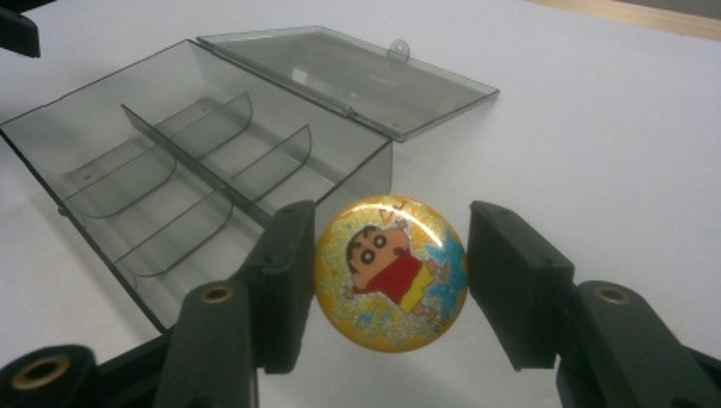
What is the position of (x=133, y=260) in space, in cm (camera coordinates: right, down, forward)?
(-10.5, 2.7, 17.0)

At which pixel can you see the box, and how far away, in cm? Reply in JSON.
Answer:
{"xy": [170, 170], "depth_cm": 23.0}

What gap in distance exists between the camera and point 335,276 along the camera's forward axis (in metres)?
0.087

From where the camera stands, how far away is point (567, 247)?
184mm

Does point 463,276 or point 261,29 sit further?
point 261,29

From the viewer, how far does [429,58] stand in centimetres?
30.6

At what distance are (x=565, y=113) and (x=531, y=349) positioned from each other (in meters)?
0.228

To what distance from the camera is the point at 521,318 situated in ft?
0.235

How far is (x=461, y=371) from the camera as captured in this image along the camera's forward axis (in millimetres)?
150

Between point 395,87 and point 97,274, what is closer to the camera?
point 97,274

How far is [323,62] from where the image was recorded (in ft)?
1.016

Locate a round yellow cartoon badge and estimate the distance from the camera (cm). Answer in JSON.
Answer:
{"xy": [391, 272], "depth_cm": 8.6}

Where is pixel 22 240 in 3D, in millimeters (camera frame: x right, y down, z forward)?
(-191, 21, 208)

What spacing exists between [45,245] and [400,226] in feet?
0.722

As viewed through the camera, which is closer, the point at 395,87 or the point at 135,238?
the point at 135,238

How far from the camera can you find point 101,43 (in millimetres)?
361

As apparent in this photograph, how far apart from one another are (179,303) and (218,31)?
292mm

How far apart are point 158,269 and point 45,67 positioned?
28.6 cm

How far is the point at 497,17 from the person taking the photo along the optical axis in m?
0.346
